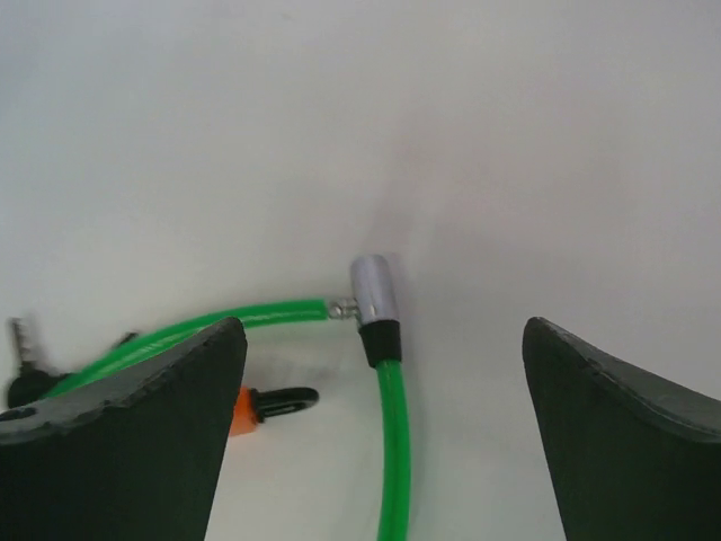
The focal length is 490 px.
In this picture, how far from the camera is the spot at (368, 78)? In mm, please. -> 340
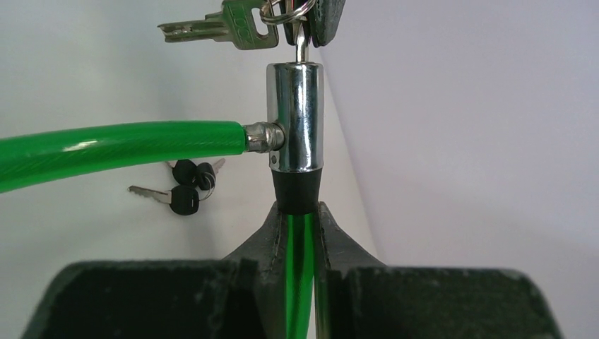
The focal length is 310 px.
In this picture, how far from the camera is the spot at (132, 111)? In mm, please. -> 212
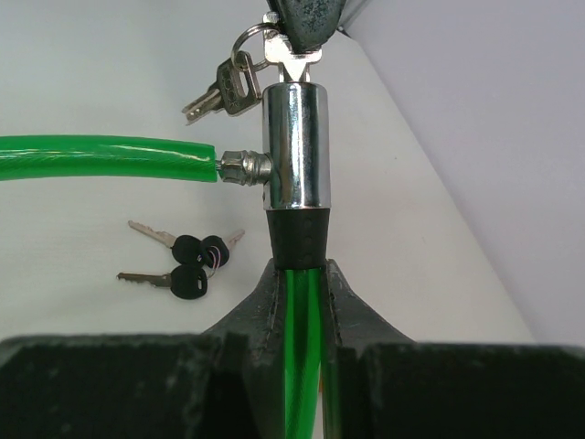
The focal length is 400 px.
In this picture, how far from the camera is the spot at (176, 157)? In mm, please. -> 117
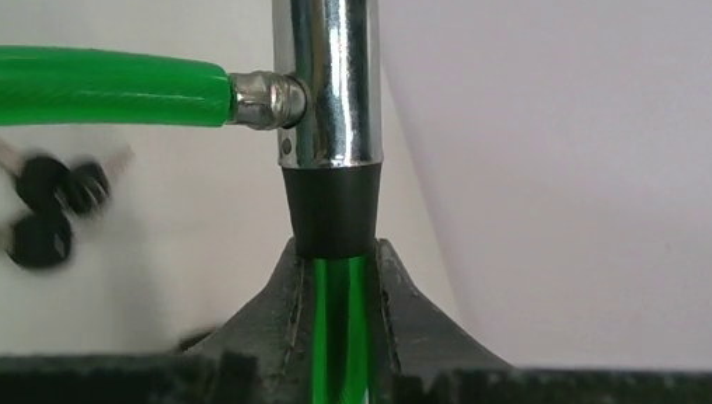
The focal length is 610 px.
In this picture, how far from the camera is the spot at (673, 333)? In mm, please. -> 611
